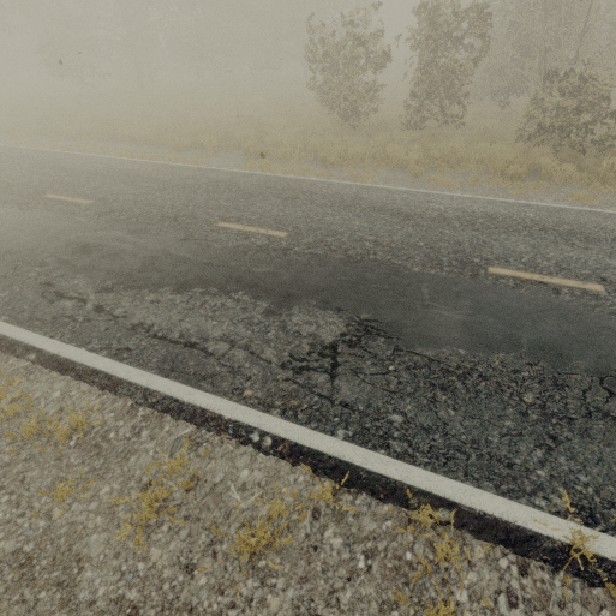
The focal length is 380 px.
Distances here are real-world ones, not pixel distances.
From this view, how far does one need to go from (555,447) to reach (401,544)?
1645 millimetres

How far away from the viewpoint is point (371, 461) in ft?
11.5

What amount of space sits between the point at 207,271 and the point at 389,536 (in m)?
4.40

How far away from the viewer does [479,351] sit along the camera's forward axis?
4.42m

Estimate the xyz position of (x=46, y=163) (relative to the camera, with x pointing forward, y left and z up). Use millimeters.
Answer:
(11841, 8049, 4483)

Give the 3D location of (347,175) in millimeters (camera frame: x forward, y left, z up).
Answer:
(10687, -1144, 3796)

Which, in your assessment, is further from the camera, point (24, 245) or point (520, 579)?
point (24, 245)

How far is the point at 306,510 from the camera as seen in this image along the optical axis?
3344 millimetres

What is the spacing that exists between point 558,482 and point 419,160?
10.0m

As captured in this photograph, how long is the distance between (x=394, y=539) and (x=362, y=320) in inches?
98.1

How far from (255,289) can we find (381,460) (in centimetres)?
304

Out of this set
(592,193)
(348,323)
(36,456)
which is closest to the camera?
(36,456)

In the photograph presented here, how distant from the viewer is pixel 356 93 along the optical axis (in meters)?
14.1

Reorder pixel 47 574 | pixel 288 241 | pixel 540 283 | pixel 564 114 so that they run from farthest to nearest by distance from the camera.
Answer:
pixel 564 114
pixel 288 241
pixel 540 283
pixel 47 574

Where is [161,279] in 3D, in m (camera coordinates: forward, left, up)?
(6.01, 2.26, 0.47)

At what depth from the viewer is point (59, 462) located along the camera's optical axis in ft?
12.6

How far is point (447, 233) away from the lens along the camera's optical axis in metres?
6.85

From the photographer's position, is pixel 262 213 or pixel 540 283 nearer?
pixel 540 283

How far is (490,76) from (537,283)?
1565cm

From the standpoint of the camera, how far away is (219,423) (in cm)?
397

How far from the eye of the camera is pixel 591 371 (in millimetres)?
4084

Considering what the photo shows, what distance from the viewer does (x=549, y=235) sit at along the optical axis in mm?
6658

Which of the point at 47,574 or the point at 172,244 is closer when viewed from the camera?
the point at 47,574
